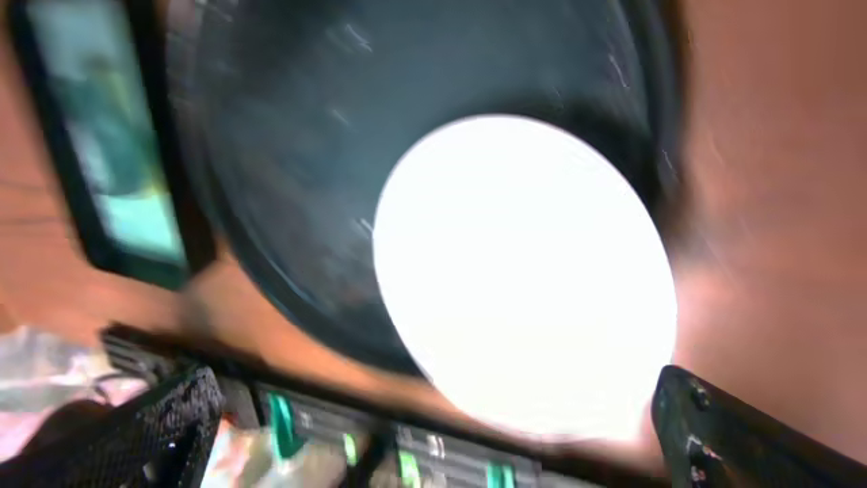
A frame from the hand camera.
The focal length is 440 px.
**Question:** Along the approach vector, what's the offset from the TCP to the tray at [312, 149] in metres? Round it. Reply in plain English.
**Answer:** 0.25 metres in the pointing direction.

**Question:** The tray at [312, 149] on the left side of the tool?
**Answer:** Yep.

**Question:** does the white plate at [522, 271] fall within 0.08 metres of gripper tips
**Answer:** Nope.

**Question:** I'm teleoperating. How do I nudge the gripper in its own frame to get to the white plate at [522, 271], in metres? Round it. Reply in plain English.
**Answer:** Go 0.06 metres right, 0.06 metres down and 0.18 metres forward.

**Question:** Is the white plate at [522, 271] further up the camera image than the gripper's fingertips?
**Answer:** Yep.

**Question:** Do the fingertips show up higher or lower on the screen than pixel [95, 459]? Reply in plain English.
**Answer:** In the photo, the fingertips appear higher than pixel [95, 459].

